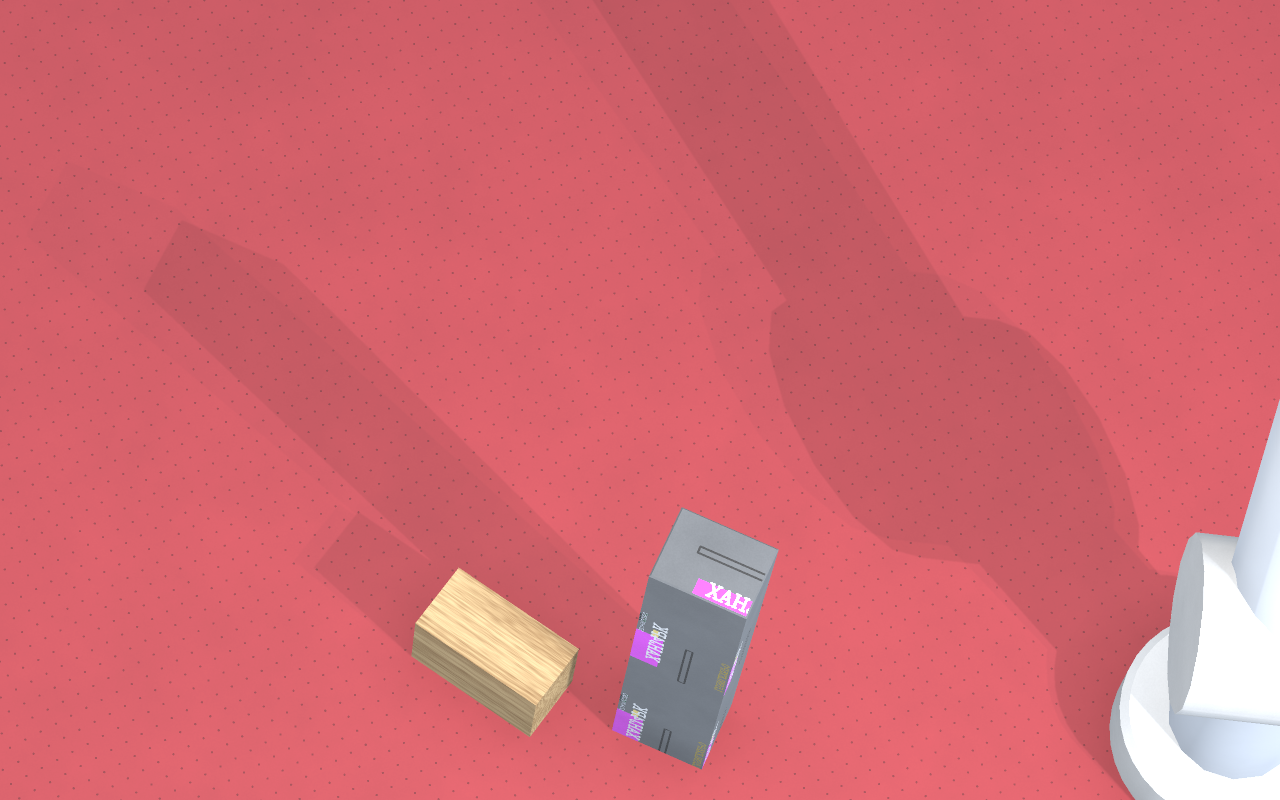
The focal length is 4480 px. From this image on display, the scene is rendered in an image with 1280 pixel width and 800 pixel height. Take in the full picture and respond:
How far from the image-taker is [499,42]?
2.37 meters

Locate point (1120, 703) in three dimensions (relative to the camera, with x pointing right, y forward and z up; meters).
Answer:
(0.237, 2.210, -0.150)

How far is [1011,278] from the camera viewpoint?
7.671 ft

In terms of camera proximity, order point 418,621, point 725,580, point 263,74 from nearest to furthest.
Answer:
1. point 725,580
2. point 418,621
3. point 263,74

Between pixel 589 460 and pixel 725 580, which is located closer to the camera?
pixel 725 580

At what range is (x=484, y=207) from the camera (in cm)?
232.8

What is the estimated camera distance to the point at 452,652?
85.85 inches

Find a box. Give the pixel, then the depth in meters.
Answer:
(693,637), 2.071 meters

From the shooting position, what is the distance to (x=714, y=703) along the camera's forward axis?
2.13 m

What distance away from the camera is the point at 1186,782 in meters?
2.19

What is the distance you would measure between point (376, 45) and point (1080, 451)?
0.43 meters

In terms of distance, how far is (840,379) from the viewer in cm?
230.5

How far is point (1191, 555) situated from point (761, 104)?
0.40m

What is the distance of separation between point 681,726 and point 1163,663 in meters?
0.24

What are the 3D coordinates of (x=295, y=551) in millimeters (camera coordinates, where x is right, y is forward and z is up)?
(-172, 2238, -76)

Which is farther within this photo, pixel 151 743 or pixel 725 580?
pixel 151 743

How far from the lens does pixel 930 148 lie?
7.762 feet

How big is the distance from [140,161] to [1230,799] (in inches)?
25.49
